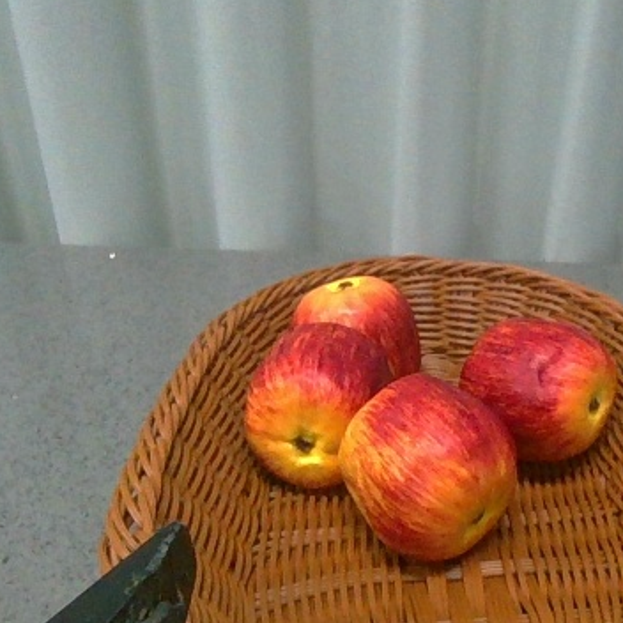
Input: hmm, the wicker basket near <202, 429>... left of my hand or right?
Output: left
